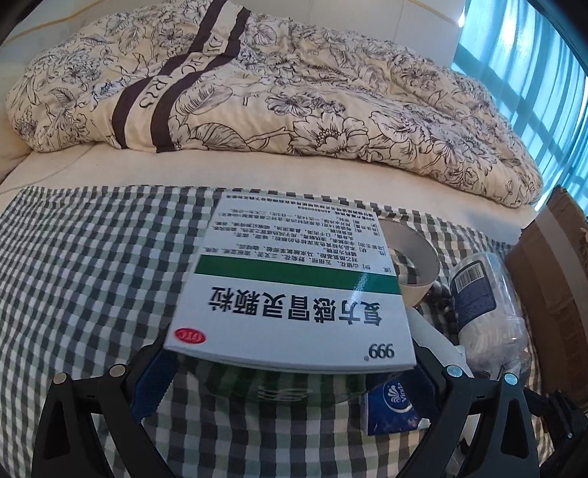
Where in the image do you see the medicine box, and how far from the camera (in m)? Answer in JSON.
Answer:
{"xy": [290, 299], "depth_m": 0.069}

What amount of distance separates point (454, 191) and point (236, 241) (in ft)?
1.41

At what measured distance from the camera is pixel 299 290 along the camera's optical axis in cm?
7.2

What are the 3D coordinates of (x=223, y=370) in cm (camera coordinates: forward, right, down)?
(6.1, -2.1, 3.9)

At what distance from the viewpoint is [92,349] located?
10.8cm

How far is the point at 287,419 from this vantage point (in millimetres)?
109

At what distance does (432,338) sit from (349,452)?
88mm

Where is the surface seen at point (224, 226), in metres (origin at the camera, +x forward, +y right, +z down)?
(0.088, -0.027, -0.005)

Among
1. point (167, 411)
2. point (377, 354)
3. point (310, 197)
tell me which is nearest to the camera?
point (377, 354)

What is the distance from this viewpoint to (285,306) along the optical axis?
67mm

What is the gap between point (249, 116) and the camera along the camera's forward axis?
11.38 inches

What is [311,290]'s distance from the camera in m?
0.07

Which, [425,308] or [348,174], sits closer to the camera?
[425,308]

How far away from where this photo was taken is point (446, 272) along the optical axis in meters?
0.21

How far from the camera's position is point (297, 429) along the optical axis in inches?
4.17

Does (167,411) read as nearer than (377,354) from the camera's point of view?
No

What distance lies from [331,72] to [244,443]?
643mm

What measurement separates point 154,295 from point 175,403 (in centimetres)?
8.2
